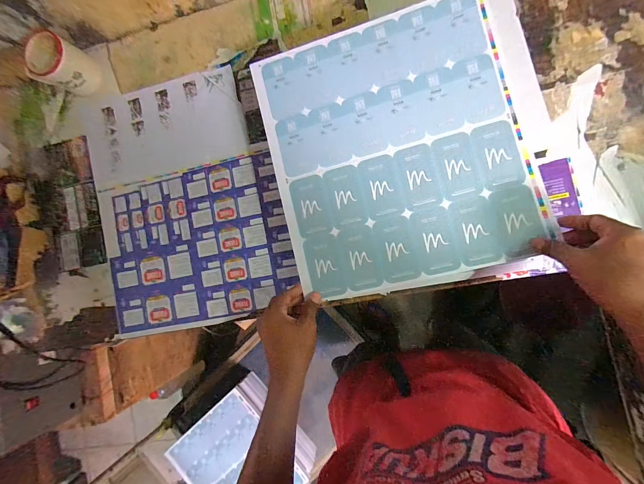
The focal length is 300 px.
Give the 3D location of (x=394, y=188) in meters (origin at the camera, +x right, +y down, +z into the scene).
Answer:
(0.107, -0.080, 0.444)

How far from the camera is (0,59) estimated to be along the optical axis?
599 millimetres

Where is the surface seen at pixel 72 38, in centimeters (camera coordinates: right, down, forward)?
(-49.3, -40.1, 58.8)

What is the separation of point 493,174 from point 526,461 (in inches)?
13.12

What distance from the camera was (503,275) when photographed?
0.485m

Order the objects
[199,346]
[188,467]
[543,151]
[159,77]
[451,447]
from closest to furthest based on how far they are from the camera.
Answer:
[451,447] < [543,151] < [159,77] < [188,467] < [199,346]

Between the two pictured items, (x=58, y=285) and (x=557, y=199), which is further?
(x=58, y=285)

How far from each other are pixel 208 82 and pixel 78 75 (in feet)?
0.795

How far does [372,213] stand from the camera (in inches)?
17.67

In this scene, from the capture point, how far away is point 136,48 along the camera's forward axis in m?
0.612

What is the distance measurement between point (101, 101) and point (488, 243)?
0.772 meters

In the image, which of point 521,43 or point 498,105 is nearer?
point 498,105

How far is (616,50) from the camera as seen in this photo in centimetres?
47.0

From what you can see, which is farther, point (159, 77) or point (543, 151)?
point (159, 77)

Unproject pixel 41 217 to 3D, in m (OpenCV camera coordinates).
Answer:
(-0.601, -0.052, 0.640)

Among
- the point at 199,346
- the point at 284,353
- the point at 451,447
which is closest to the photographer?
the point at 451,447

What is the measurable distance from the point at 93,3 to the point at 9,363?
30.98 inches

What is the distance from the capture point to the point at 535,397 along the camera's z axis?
0.480 meters

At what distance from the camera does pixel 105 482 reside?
3.057 ft

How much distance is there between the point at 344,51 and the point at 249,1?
0.890 ft

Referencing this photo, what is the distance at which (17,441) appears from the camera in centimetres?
75.0

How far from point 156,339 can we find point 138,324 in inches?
24.31

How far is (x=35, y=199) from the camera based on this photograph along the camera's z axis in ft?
2.088
